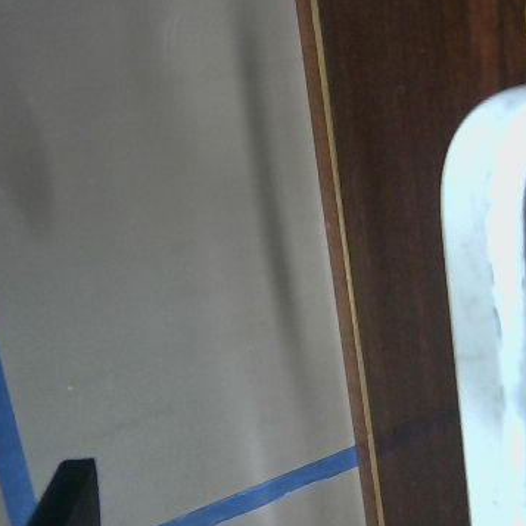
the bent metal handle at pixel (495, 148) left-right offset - Right by 1.3 inches
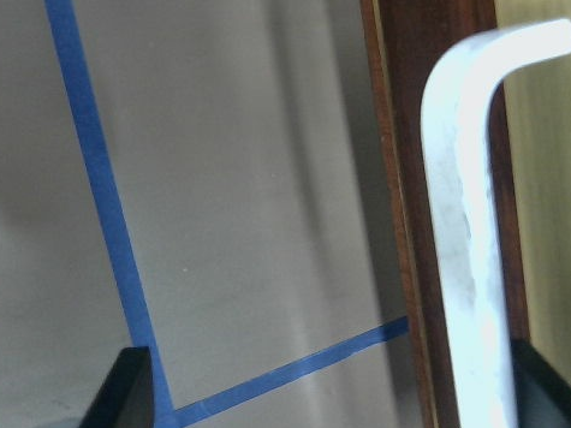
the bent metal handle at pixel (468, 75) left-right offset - Right by 1.2 inches
